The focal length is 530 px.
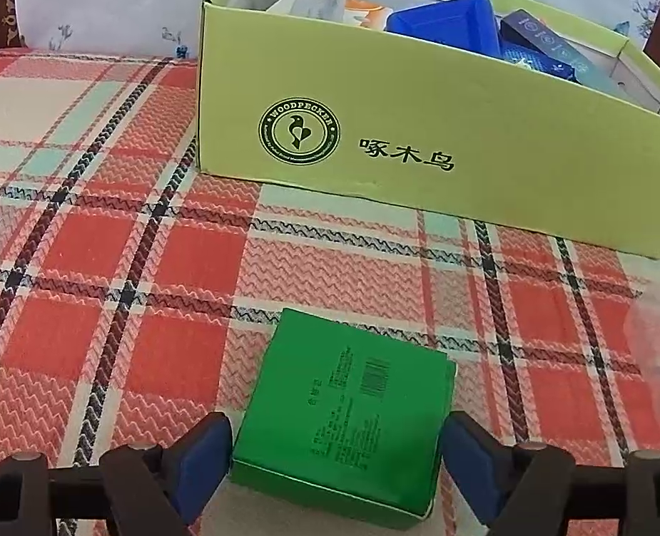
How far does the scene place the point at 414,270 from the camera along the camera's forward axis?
9.22 inches

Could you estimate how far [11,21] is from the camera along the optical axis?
0.328 m

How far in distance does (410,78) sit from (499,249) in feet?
0.322

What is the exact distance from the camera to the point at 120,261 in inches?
8.11

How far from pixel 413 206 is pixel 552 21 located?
19.8 centimetres

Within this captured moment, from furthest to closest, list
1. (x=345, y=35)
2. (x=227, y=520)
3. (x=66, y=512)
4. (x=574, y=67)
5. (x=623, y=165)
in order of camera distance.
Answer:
(x=574, y=67), (x=623, y=165), (x=345, y=35), (x=227, y=520), (x=66, y=512)

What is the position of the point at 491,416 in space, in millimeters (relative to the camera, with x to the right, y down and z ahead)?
(61, 56, 189)

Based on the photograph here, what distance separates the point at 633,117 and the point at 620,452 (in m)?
0.151

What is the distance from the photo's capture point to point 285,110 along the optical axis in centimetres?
22.6

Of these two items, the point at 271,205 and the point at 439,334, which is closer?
the point at 439,334

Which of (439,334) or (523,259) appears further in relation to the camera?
(523,259)

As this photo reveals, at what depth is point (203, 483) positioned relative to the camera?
114 millimetres

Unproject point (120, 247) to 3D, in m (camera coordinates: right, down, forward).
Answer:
(-0.088, -0.009, 0.211)

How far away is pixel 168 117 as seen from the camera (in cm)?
28.4

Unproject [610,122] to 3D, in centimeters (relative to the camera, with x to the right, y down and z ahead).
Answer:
(13.0, -7.0, 21.7)

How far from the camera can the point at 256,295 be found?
208 millimetres

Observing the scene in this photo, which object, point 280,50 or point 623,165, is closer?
point 280,50

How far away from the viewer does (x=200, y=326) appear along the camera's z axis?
19.3cm

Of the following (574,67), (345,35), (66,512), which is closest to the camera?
(66,512)

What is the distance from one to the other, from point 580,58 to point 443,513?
27.2cm

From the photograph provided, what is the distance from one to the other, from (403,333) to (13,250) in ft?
0.552

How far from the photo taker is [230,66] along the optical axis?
21.0 centimetres

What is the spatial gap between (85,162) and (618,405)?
0.277 metres
